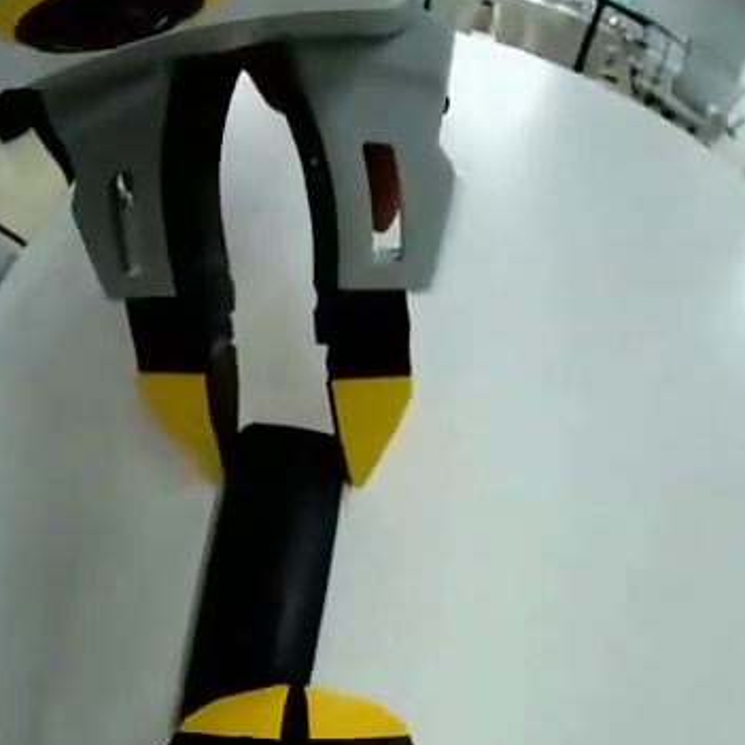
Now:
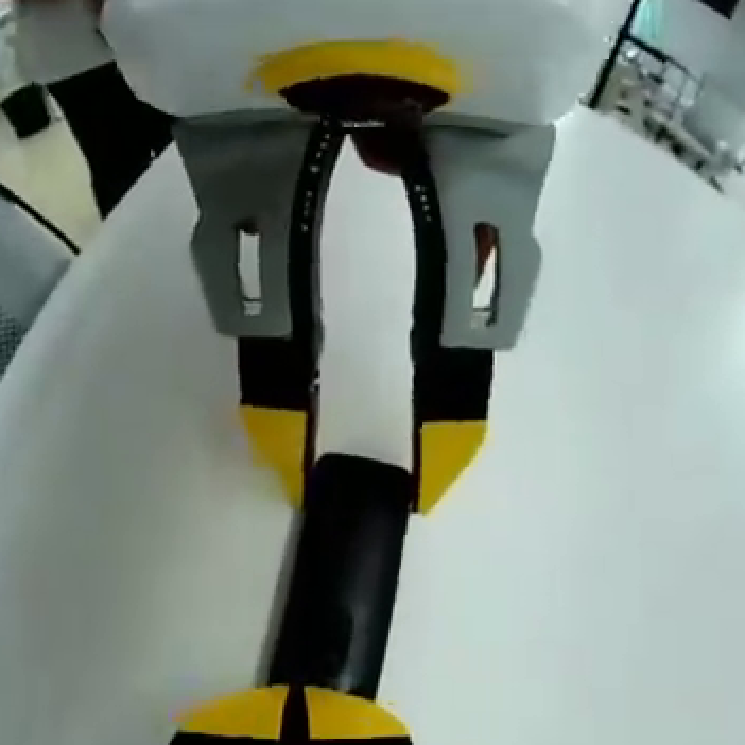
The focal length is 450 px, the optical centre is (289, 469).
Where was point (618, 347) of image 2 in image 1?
[587, 298]
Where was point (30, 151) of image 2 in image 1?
[16, 154]
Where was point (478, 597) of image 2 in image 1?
[423, 574]
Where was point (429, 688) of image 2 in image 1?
[370, 674]
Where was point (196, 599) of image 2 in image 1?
[125, 582]
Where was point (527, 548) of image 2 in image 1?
[480, 519]
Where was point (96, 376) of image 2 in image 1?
[36, 370]
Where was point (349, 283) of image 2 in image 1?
[283, 252]
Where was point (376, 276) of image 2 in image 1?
hidden
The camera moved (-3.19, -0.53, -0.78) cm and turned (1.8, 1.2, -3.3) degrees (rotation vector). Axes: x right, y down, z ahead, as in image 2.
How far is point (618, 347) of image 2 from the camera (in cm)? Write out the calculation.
In image 1: (587, 298)
Lens distortion: too large to triangulate
Depth by eye ≈ 20.7 cm
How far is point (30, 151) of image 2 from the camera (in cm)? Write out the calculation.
In image 1: (16, 154)
Lens distortion: too large to triangulate
Depth by eye ≈ 140.3 cm
